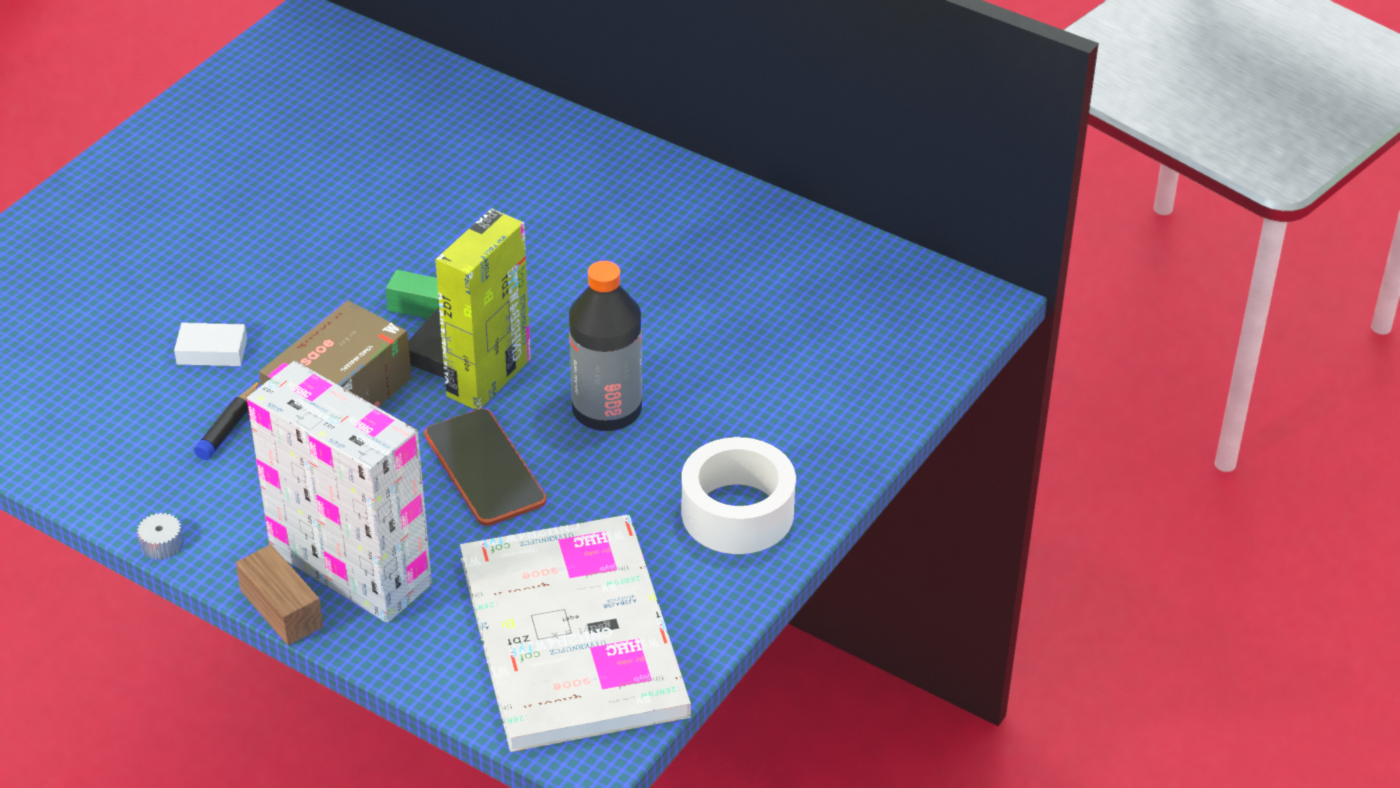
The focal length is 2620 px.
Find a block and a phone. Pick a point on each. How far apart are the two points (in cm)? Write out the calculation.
Block: at (279, 594), depth ≈ 235.8 cm
Phone: at (485, 467), depth ≈ 252.1 cm
Gap in the image plane ≈ 20.4 cm
Depth gap = 252.1 − 235.8 = 16.3 cm
Distance = √(gap in the image plane² + depth gap²) = √(20.4² + 16.3²) = 26.1 cm
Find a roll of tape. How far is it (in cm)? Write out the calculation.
Position in the image: (738, 520)
Edge pixels: (682, 496), (794, 496)
Apparent size = 794 − 682 = 112 px
Actual size ≈ 10.4 cm
Distance from the camera = focal length × actual size / apparent size = 2620 × 10.4 / 112 = 243.3 cm
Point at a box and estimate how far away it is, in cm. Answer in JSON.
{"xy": [484, 308], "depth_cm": 251.8}
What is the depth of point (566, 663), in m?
2.328
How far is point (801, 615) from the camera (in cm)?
328.0
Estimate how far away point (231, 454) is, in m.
2.542
